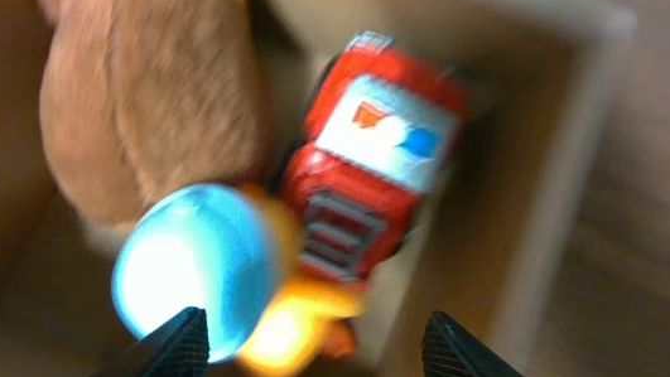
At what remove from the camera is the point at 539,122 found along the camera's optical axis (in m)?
0.139

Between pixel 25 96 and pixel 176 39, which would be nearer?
pixel 176 39

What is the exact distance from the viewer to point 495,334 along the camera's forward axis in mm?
117

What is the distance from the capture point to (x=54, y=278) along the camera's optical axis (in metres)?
0.187

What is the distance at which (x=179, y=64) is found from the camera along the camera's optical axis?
4.92 inches

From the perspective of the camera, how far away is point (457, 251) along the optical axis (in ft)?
0.545

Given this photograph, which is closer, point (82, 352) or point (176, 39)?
point (176, 39)

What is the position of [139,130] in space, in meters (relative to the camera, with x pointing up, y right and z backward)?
(0.018, -0.061, -0.124)

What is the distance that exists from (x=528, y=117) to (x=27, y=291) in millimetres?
230

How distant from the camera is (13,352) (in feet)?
0.586

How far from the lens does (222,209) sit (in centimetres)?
11.9

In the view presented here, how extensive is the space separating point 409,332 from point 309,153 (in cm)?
9.3

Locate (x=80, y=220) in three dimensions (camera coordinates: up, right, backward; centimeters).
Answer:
(-1.5, -12.5, -19.3)

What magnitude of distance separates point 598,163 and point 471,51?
136 millimetres

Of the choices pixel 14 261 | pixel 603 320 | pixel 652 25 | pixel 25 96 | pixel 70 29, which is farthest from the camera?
pixel 652 25

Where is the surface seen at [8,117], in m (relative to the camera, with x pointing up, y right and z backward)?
(0.026, -0.121, -0.144)

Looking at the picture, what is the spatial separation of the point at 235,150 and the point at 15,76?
0.085 metres

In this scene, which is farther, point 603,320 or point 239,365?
point 603,320

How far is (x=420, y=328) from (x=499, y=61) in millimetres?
108

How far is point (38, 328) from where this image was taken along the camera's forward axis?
0.602ft

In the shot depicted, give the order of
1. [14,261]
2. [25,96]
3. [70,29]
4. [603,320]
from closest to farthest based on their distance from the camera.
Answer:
[70,29], [25,96], [14,261], [603,320]

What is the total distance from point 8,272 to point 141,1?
14.7 cm

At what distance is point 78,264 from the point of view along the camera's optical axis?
19.0 centimetres
